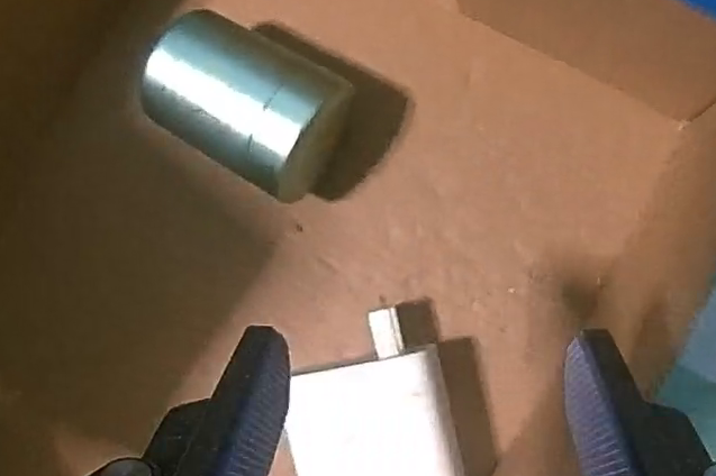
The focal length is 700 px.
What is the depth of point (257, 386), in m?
0.10
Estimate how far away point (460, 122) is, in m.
0.24
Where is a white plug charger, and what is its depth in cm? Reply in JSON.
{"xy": [378, 444], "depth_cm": 19.8}
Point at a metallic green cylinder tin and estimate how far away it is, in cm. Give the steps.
Pixel: (243, 99)
Opposite edges: (209, 157), (277, 42)
Size in the image = √((277 - 209)² + (157 - 42)²) = 134 px
True size ≈ 4.2 cm
Distance = focal length × true size / size in the image = 700 × 4.2 / 134 = 21.9 cm
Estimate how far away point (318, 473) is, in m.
0.20
